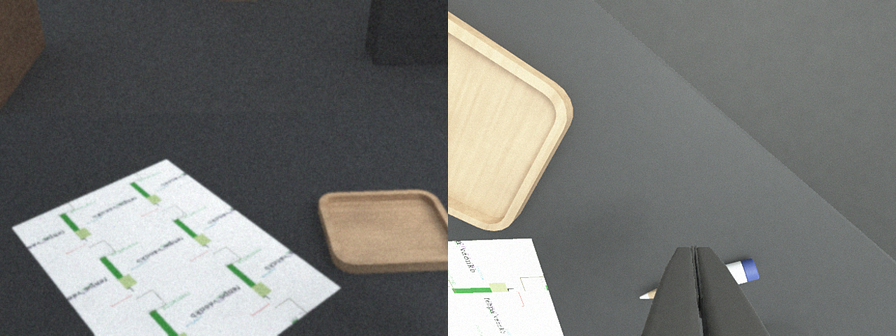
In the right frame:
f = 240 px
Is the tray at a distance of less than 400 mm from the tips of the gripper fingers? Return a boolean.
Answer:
true
